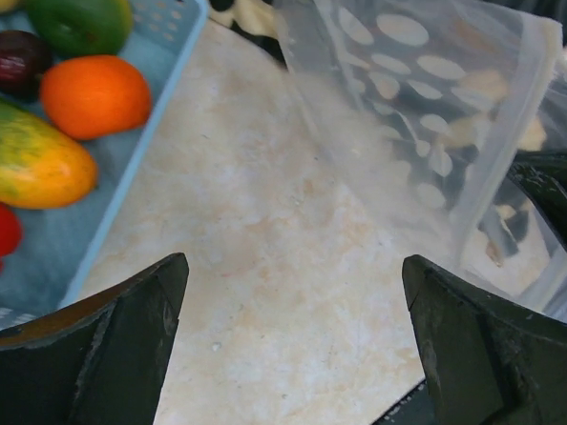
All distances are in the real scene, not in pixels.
Q: Checking: how far is the spot at pixel (52, 267) from the spot at pixel (68, 346)?
A: Roughly 0.268 meters
Q: how far apart the spot at pixel (260, 321) and the spot at pixel (501, 409)
A: Roughly 0.315 meters
Q: How much greater is the camera distance to the spot at pixel (290, 67) than to the spot at pixel (52, 267)?
A: Roughly 0.120 meters
